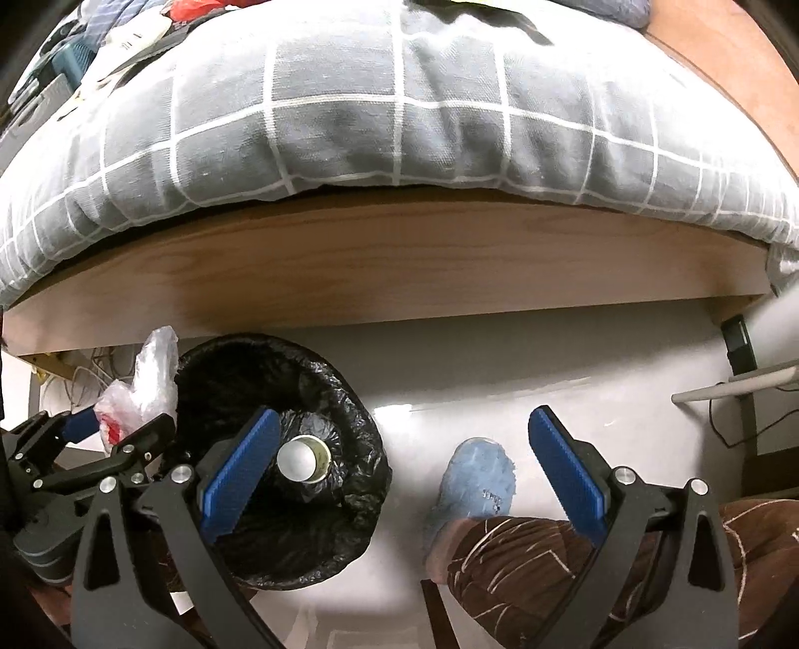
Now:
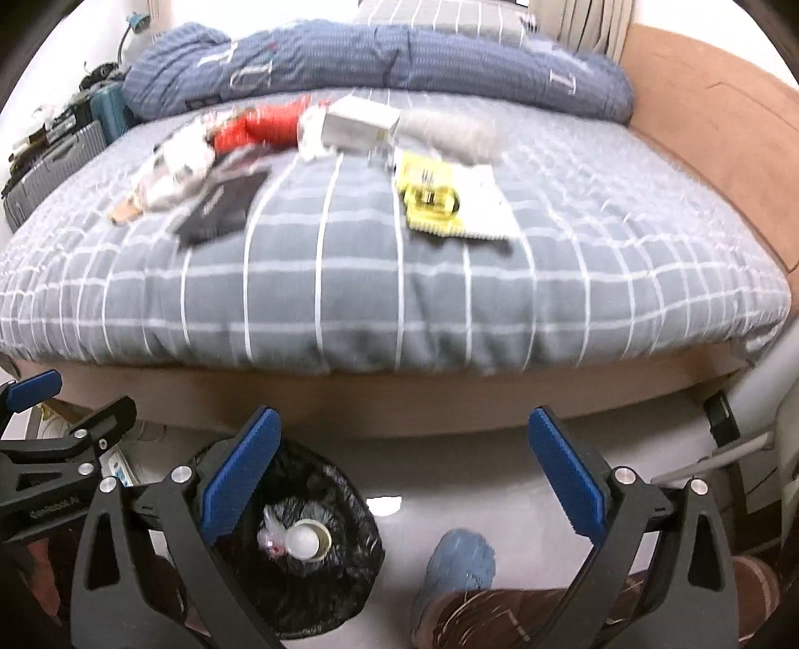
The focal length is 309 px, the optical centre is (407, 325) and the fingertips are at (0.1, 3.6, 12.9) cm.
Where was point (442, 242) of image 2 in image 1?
[452, 11]
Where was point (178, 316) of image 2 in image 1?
[97, 164]
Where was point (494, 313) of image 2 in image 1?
[540, 97]
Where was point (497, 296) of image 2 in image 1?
[541, 77]
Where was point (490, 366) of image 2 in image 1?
[537, 179]
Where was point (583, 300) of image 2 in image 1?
[648, 118]
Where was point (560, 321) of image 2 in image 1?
[626, 136]
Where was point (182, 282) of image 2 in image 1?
[105, 122]
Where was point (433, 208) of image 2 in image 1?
out of view
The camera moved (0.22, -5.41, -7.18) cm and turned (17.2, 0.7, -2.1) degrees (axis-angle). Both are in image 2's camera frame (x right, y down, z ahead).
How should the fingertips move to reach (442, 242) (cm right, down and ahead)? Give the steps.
In image 1: (452, 11)
Lens distortion: too large to triangulate
Depth ≈ 19.4 cm
Right of the camera ≈ 2.3 cm
Down from the camera ≈ -5.4 cm
Offset = (right, down, depth) - fingertips = (2.3, -5.4, 19.4) - (0.1, 3.6, 12.9) = (2.2, -9.0, 6.5) cm
Is that point where the fingertips would close? no
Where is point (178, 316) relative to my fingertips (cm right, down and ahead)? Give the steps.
In image 1: (97, 164)
Lens distortion: too large to triangulate
Depth ≈ 16.6 cm
Right of the camera ≈ -15.4 cm
Down from the camera ≈ -0.6 cm
Offset = (right, down, depth) - fingertips = (-15.4, -0.6, 16.6) - (0.1, 3.6, 12.9) = (-15.5, -4.2, 3.7) cm
Is that point where the fingertips would close? no
